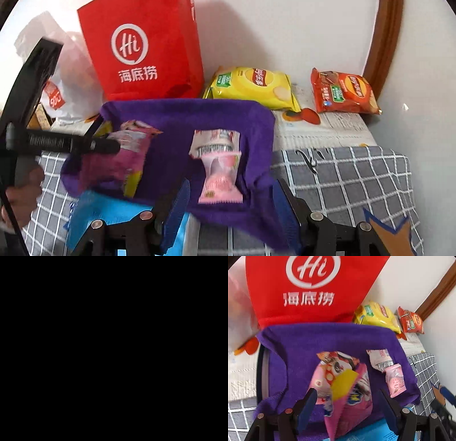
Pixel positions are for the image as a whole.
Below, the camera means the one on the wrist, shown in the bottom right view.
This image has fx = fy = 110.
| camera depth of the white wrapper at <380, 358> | 23.0 cm |
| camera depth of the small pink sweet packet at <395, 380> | 20.7 cm |
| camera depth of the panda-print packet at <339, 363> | 15.6 cm |
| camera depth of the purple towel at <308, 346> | 21.3 cm |
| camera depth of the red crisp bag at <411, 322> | 37.9 cm |
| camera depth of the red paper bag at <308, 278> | 13.9 cm |
